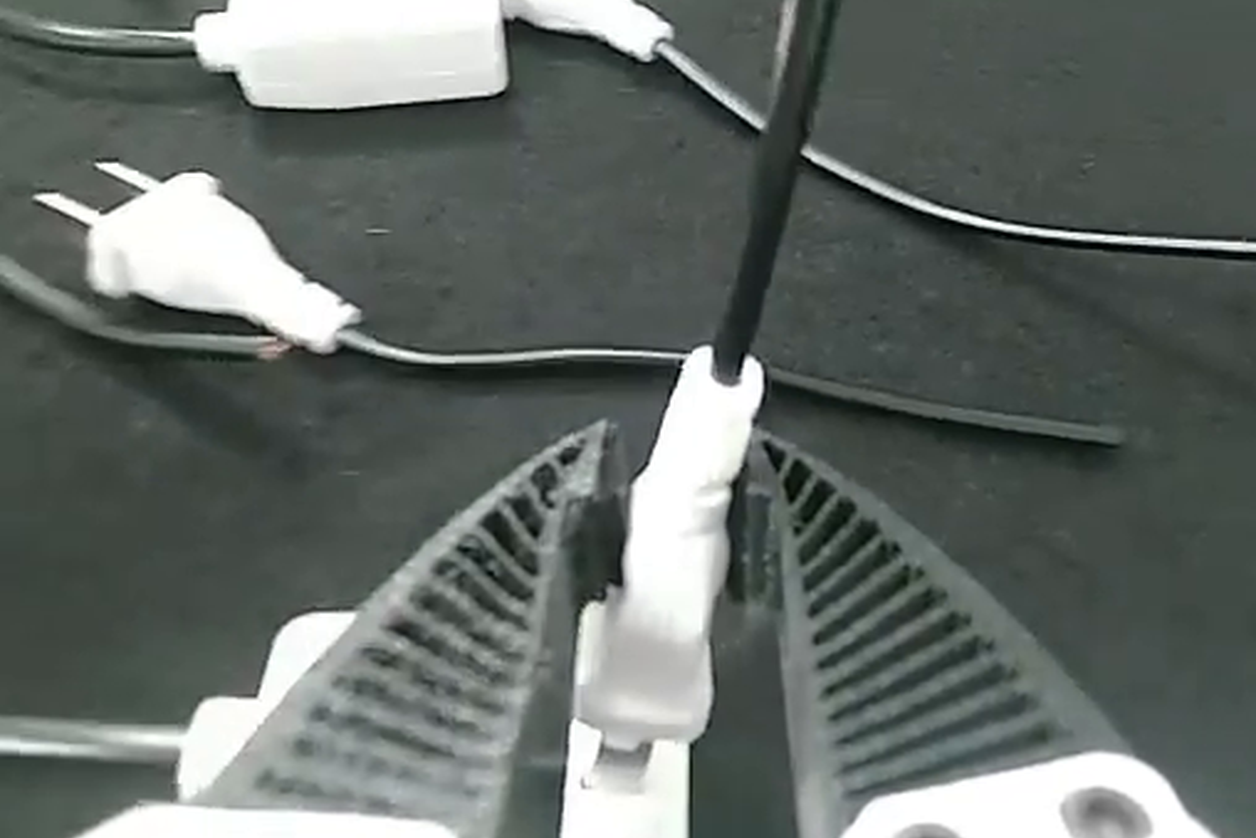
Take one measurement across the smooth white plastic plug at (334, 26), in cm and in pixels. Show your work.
Actual size: about 5.4 cm
Edges: (197, 39), (500, 11)
Apparent size = sqrt((500 - 197)^2 + (39 - 11)^2) = 304 px
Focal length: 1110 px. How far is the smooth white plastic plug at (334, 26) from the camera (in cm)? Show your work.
Distance from the camera = focal length * actual size / apparent size = 1110 * 5.4 / 304 = 19.7 cm
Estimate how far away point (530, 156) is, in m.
0.205
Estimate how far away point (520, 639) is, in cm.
9.9
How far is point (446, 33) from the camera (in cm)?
20.5
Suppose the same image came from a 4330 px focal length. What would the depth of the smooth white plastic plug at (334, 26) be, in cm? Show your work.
Distance from the camera = focal length * actual size / apparent size = 4330 * 5.4 / 304 = 76.9 cm
